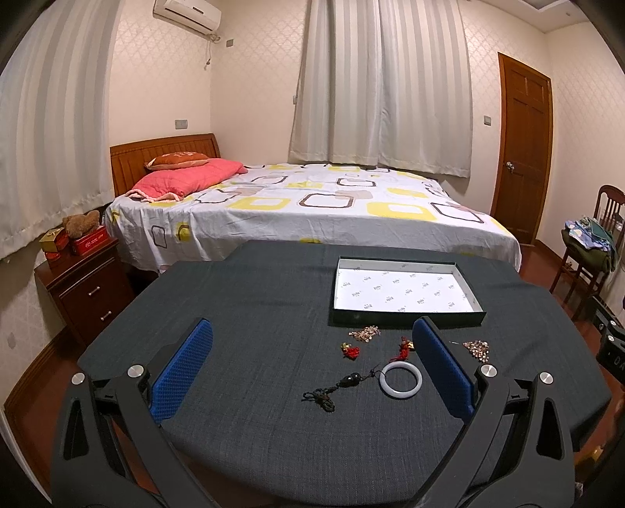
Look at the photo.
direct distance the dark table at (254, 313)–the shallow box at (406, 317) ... 30 cm
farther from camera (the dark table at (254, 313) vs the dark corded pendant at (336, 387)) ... the dark table
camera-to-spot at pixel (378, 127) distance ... 182 cm
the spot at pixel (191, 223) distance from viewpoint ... 92 cm
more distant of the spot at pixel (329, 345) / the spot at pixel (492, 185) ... the spot at pixel (492, 185)
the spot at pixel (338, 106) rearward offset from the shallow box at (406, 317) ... 135 cm
